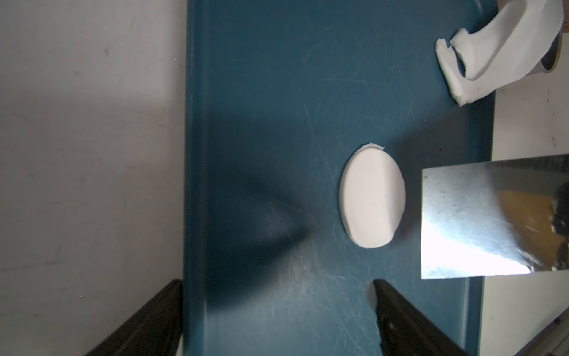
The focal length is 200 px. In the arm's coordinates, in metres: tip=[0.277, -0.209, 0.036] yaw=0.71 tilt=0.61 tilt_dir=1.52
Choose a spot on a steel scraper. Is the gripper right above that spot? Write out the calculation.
Steel scraper: at (492, 215)
Going straight down, the gripper lands at: (267, 270)
Error right in the image ~ 0.124 m
Error up in the image ~ 0.026 m
Image right, in the arm's axes = (cos(yaw), sin(yaw)) = (cos(0.71), sin(0.71)) = (0.758, 0.652)
Image up, in the arm's axes = (-sin(yaw), cos(yaw)) = (-0.652, 0.758)
Move = error right * image right + error up * image up = 0.124 * (0.758, 0.652) + 0.026 * (-0.652, 0.758) = (0.077, 0.101) m
New position = tip + move = (0.277, -0.209) + (0.077, 0.101) = (0.354, -0.108) m
Length of the move = sqrt(0.077**2 + 0.101**2) = 0.127 m
Lined up (within 0.02 m)? 0.127 >= 0.02, so no
